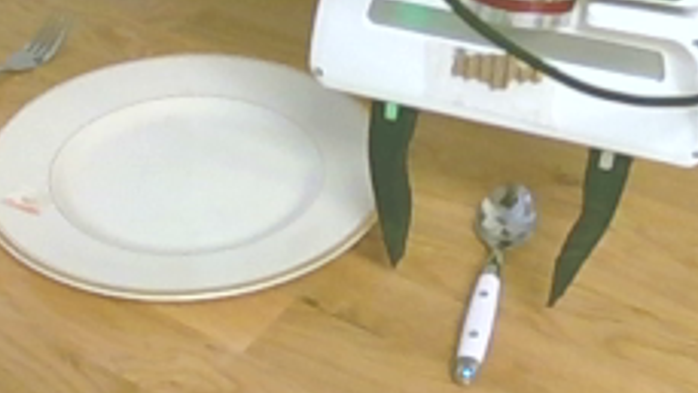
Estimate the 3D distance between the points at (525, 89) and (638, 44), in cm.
5.5
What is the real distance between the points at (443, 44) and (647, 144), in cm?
10.5
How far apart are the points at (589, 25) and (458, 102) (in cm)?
7.4
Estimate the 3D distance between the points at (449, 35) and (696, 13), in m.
0.112
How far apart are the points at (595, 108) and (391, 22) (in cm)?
10.4
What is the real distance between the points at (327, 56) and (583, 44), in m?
0.126
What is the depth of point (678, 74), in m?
0.529
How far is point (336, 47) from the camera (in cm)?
59.4
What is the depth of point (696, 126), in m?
0.536
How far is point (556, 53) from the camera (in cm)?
55.1
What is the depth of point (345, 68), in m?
0.597
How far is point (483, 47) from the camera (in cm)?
56.2
